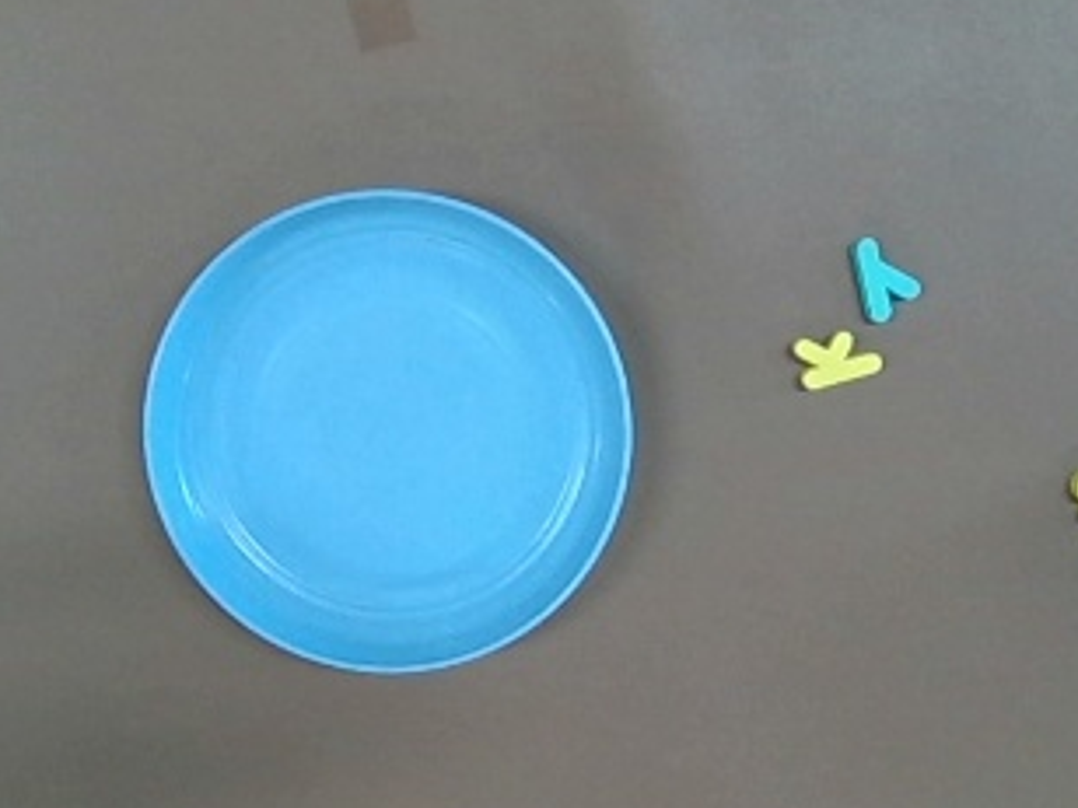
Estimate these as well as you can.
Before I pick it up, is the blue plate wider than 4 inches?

Yep

